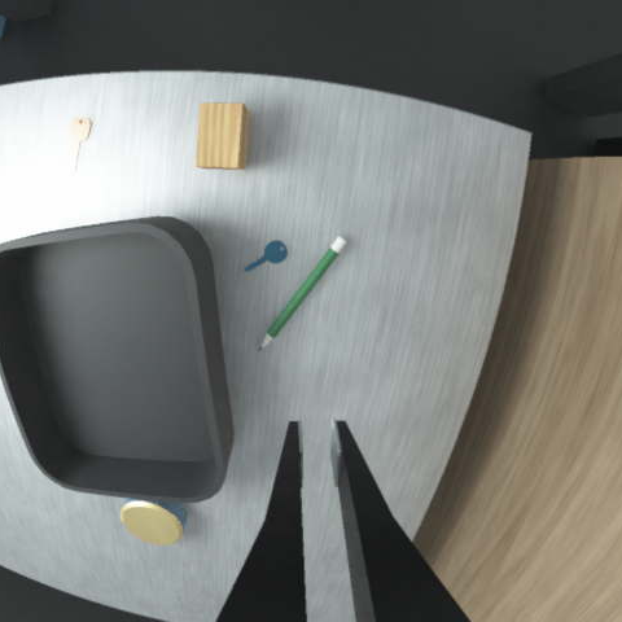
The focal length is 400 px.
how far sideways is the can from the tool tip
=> left 18.0 cm
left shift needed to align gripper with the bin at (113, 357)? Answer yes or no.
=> yes
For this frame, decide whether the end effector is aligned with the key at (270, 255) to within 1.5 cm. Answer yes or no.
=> no
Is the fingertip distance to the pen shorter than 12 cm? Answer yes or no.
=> no
